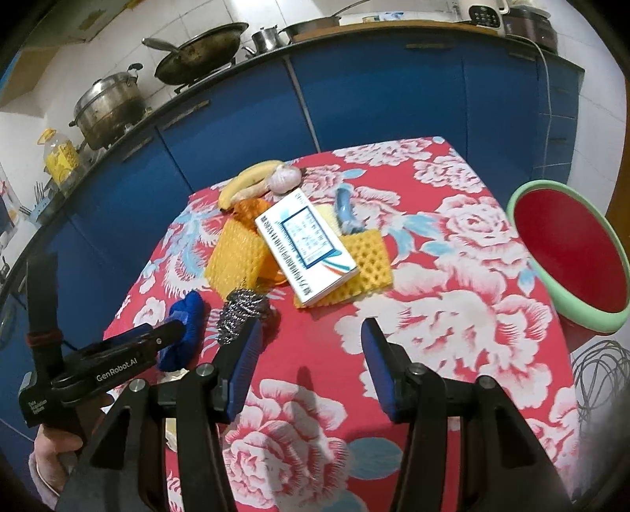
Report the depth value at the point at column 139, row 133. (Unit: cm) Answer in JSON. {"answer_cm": 47.2}
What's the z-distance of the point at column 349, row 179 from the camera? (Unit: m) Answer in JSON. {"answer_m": 0.344}
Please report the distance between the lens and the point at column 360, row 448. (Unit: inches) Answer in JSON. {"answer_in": 4.7}
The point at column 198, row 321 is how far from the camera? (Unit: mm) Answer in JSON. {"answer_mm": 223}
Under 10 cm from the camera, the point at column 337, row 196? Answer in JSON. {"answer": false}
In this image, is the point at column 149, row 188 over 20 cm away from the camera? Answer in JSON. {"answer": true}
